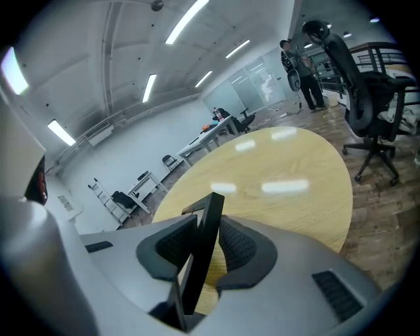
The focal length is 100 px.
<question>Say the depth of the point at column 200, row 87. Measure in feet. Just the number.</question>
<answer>17.4</answer>
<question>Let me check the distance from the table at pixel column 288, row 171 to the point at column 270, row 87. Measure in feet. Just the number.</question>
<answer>19.3</answer>
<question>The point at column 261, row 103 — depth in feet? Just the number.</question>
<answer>14.3</answer>
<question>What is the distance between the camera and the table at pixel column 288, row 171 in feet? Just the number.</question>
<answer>0.6</answer>
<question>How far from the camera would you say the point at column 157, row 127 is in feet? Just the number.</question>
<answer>13.7</answer>
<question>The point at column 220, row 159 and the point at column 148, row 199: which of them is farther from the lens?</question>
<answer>point at column 148, row 199</answer>
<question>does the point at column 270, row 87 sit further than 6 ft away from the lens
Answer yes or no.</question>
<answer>yes</answer>
